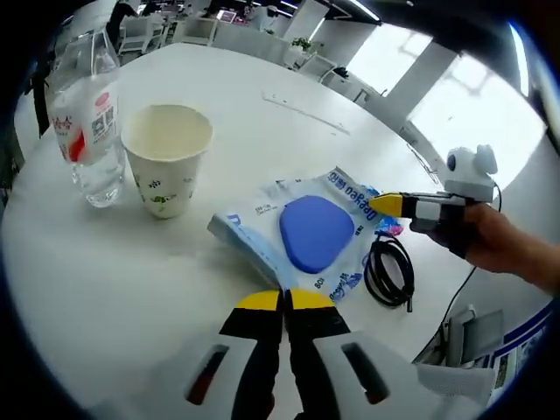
The camera's distance to the wipes pack at [302, 232] comes out to 0.16 meters.
The camera's distance to the point at [346, 76] comes out to 2.75 meters.
The camera's distance to the point at [353, 66] comes out to 3.17 meters.
The camera's distance to the point at [365, 215] comes out to 0.22 meters.
The camera's distance to the point at [337, 213] comes out to 0.20 meters.
The camera's distance to the point at [381, 302] comes out to 0.20 meters.
Between the point at [176, 115] and the point at [154, 335], the nearer to the camera turns out to be the point at [154, 335].
